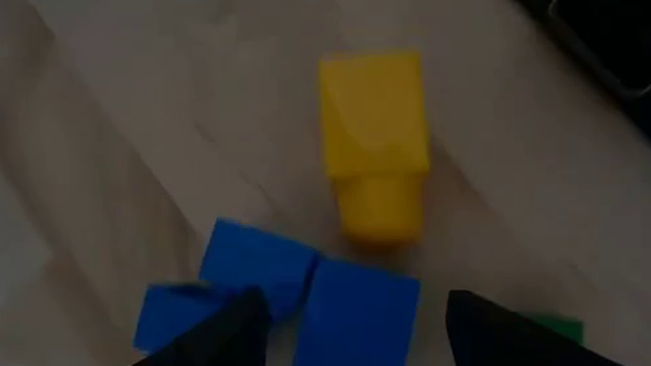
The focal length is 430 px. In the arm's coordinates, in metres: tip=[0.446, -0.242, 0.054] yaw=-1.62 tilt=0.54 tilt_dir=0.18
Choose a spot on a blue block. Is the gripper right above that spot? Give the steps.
Blue block: at (355, 341)
Going straight down, the gripper lands at: (367, 310)
Offset right in the image ≈ -0.004 m
Offset up in the image ≈ -0.008 m
Image right, in the arm's axes = (cos(yaw), sin(yaw)) = (cos(-1.62), sin(-1.62)) = (-0.049, -0.999)
Image up, in the arm's axes = (-sin(yaw), cos(yaw)) = (0.999, -0.049)
Move = offset right * image right + offset up * image up = -0.004 * (-0.049, -0.999) + (-0.008) * (0.999, -0.049) = (-0.008, 0.004) m
Goal = tip + move = (0.446, -0.242) + (-0.008, 0.004) = (0.438, -0.238) m
Length of the move = sqrt((-0.008)^2 + 0.004^2) = 0.009 m
Lined up (within 0.02 m)? 0.009 < 0.02, so yes
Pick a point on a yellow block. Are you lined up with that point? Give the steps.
Yellow block: at (372, 134)
Going straight down, the gripper lands at: (367, 310)
Offset right in the image ≈ 0.002 m
Offset up in the image ≈ 0.051 m
Image right, in the arm's axes = (cos(yaw), sin(yaw)) = (cos(-1.62), sin(-1.62)) = (-0.049, -0.999)
Image up, in the arm's axes = (-sin(yaw), cos(yaw)) = (0.999, -0.049)
Move = offset right * image right + offset up * image up = 0.002 * (-0.049, -0.999) + 0.051 * (0.999, -0.049) = (0.051, -0.004) m
Goal = tip + move = (0.446, -0.242) + (0.051, -0.004) = (0.497, -0.246) m
Length of the move = sqrt(0.051^2 + (-0.004)^2) = 0.051 m
Lined up (within 0.02 m)? 0.051 >= 0.02, so no
